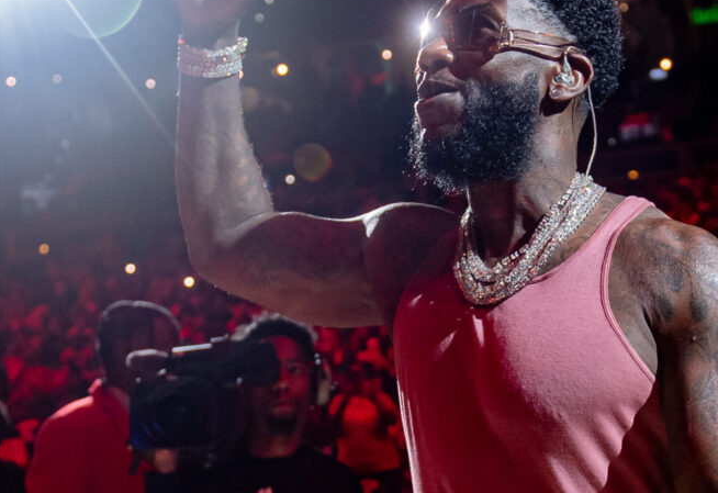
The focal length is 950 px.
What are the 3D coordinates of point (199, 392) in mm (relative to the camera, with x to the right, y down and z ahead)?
(-475, 437, 2887)

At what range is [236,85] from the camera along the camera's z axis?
1923mm

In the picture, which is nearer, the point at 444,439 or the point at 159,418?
the point at 444,439

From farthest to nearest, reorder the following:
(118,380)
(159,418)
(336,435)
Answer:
1. (336,435)
2. (118,380)
3. (159,418)

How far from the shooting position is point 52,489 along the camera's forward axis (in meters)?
3.23

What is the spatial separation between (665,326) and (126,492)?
2.43 m

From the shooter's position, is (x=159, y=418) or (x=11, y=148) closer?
(x=159, y=418)

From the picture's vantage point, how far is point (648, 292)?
1.32 m

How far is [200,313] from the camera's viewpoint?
9655 millimetres

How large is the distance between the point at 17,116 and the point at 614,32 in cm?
1330

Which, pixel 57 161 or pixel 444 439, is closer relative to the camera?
pixel 444 439

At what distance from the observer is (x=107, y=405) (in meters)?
3.42

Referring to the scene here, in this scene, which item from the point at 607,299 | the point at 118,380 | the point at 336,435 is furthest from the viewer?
the point at 336,435

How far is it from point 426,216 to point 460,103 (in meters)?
0.26

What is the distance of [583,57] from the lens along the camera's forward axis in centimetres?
168

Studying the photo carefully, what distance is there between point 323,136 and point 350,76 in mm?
1338

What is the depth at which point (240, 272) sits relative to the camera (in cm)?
185

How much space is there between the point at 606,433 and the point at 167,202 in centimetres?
1224

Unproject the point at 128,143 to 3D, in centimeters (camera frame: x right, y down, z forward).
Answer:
(-328, -148, 1394)

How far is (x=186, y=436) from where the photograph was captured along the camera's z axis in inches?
113

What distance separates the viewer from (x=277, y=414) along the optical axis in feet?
10.7

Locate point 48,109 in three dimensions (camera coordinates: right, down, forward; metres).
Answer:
(-4.45, -1.98, 14.12)

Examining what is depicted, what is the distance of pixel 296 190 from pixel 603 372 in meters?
11.3
